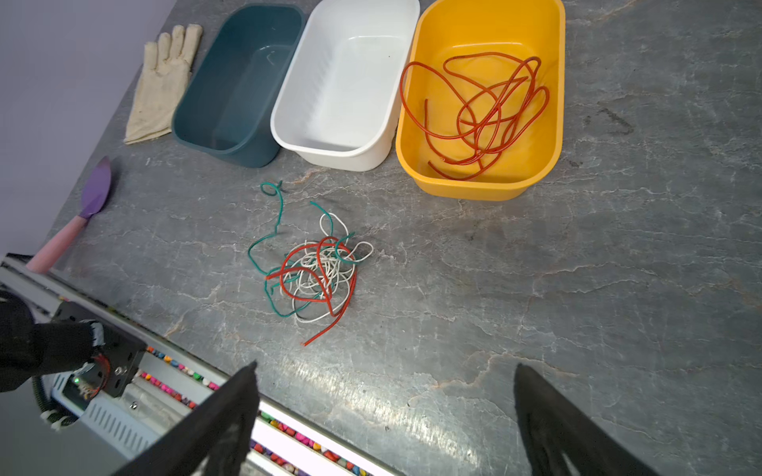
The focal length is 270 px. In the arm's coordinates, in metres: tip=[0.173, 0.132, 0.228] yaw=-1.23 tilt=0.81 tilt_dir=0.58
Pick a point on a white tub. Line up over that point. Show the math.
White tub: pixel (334, 116)
Going straight down, the gripper lands at: (430, 339)
Error right in the image ≈ -0.127 m
Error up in the image ≈ 0.298 m
Image right, in the arm's axes = (cos(yaw), sin(yaw)) = (cos(-1.23), sin(-1.23)) = (0.334, -0.942)
Image up, in the arm's axes = (-sin(yaw), cos(yaw)) = (0.942, 0.334)
Move = error right · image right + error up · image up = -0.127 · (0.334, -0.942) + 0.298 · (0.942, 0.334) = (0.238, 0.219) m
New position = tip + move = (0.173, 0.132) + (0.238, 0.219) = (0.411, 0.351) m
Distance to move = √(0.238² + 0.219²) = 0.323 m
Lined up to begin with (within 0.02 m)? 0.323 ≥ 0.02, so no
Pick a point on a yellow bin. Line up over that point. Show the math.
Yellow bin: pixel (520, 28)
Going straight down, the gripper lands at: (430, 339)
Error right in the image ≈ 0.137 m
Error up in the image ≈ 0.353 m
Image right, in the arm's axes = (cos(yaw), sin(yaw)) = (cos(-1.23), sin(-1.23)) = (0.334, -0.942)
Image up, in the arm's axes = (-sin(yaw), cos(yaw)) = (0.942, 0.334)
Move = error right · image right + error up · image up = 0.137 · (0.334, -0.942) + 0.353 · (0.942, 0.334) = (0.378, -0.011) m
New position = tip + move = (0.173, 0.132) + (0.378, -0.011) = (0.551, 0.121) m
Distance to move = √(0.378² + (-0.011)²) = 0.378 m
Lined up to begin with (within 0.02 m)? 0.378 ≥ 0.02, so no
